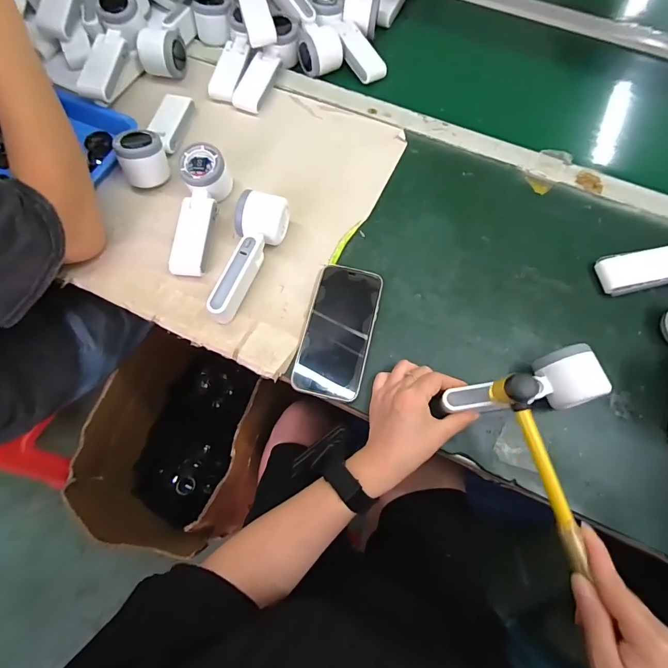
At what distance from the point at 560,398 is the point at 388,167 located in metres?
0.370

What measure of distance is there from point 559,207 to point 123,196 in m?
0.591

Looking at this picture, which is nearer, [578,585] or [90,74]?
[578,585]

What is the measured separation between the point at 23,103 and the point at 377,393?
0.479 metres

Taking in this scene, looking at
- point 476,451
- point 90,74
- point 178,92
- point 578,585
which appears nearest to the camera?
point 578,585

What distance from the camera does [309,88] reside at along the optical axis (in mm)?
609

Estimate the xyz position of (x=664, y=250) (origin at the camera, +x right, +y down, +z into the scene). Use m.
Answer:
(0.395, -0.100, 0.465)

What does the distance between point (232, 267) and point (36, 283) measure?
224mm

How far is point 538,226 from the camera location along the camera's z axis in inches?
20.16

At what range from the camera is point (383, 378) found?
42.1cm

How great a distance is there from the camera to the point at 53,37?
56.8cm

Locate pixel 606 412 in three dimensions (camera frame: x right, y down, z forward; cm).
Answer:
(29.9, 8.6, 42.7)

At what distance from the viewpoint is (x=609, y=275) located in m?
0.468

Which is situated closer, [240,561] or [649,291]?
[240,561]

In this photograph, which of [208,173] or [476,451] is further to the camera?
[208,173]

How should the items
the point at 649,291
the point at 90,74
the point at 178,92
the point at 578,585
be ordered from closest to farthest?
the point at 578,585, the point at 649,291, the point at 90,74, the point at 178,92

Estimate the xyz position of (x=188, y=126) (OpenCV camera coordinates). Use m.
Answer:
(-0.212, -0.303, 0.568)

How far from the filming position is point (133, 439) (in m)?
0.899

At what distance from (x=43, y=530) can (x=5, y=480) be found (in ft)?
0.557

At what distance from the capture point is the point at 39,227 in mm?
406

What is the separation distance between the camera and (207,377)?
3.384 feet

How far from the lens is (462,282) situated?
1.585ft

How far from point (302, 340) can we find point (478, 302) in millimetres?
220
